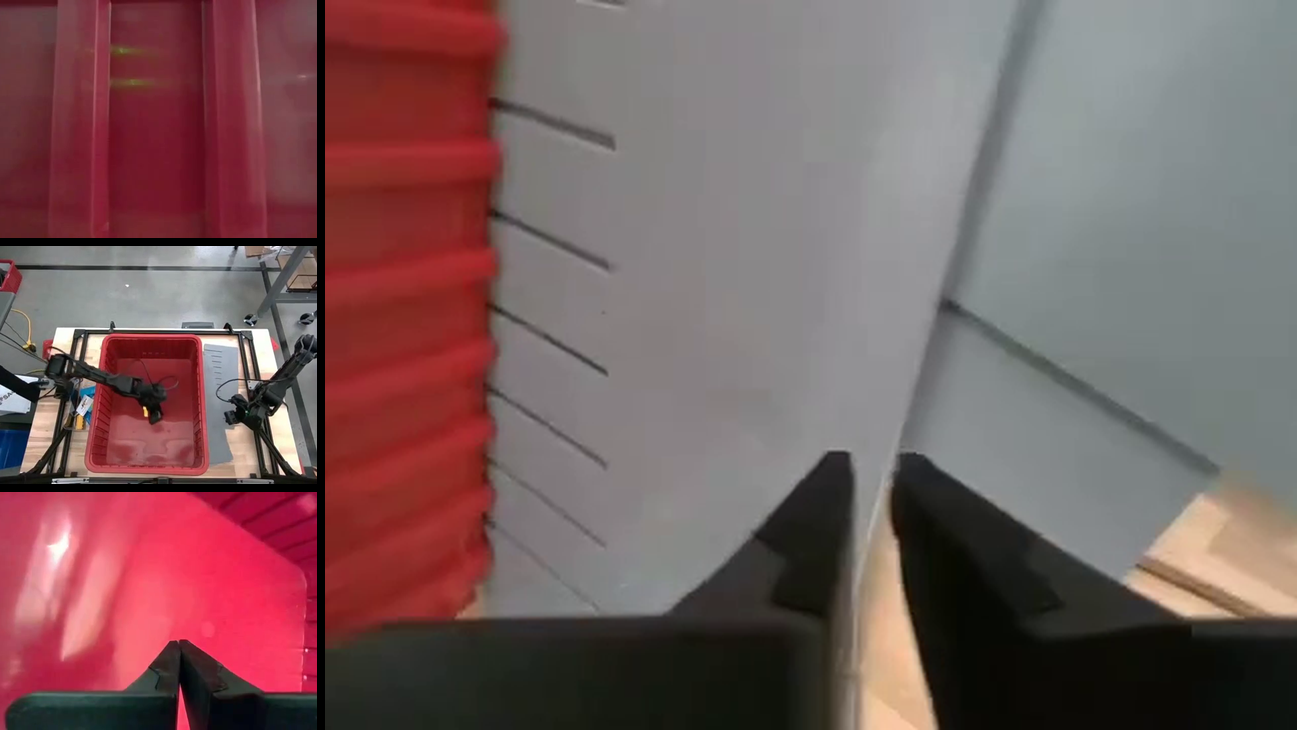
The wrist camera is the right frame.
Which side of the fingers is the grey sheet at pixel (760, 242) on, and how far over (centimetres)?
2.2 to the left
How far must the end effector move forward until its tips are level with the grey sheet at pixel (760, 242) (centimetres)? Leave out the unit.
5.1
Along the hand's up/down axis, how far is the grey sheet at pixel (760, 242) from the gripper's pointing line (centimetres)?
3.0 up
